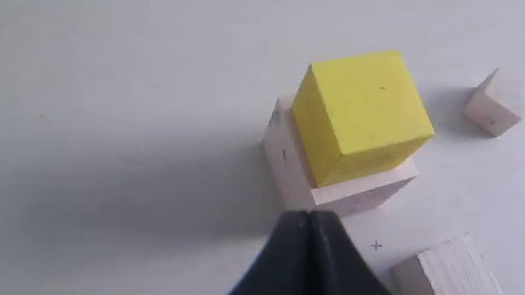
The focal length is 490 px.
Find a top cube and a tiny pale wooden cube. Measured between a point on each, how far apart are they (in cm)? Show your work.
Top cube: at (362, 119), depth ≈ 28.0 cm
Tiny pale wooden cube: at (446, 283), depth ≈ 34.5 cm
Offset across the image ≈ 13.2 cm
Depth offset = 34.5 − 28.0 = 6.5 cm
Straight-line distance = √(offset across the image² + depth offset²) = √(13.2² + 6.5²) = 14.7 cm
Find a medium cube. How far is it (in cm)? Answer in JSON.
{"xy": [357, 194], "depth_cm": 32.9}
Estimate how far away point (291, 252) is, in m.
0.093
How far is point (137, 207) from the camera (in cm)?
36.6
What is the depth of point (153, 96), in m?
0.408
